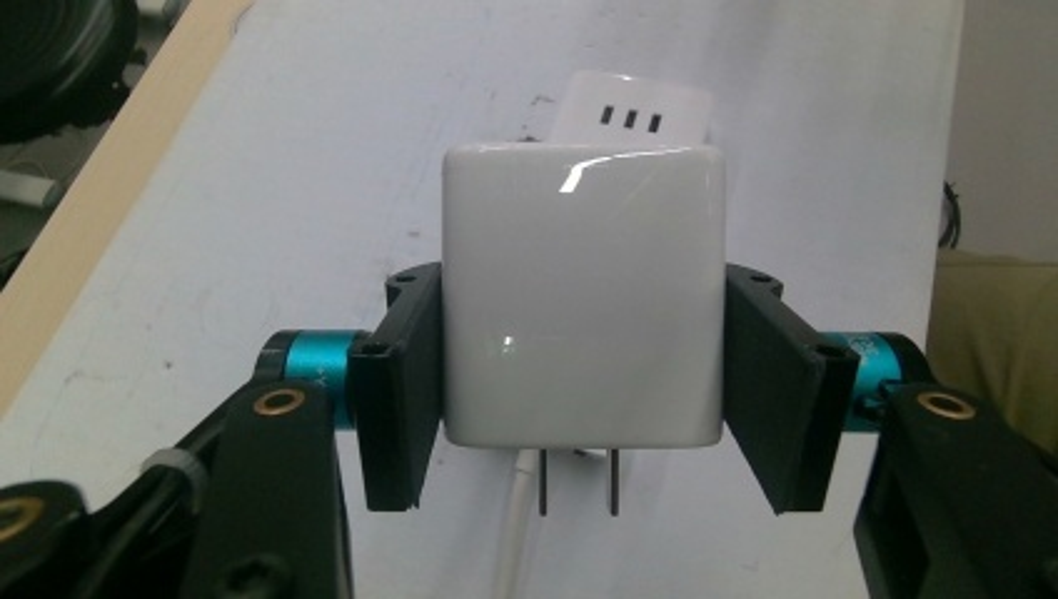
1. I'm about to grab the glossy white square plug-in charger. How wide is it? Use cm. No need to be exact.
5 centimeters.
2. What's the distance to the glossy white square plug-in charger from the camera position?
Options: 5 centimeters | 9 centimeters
9 centimeters
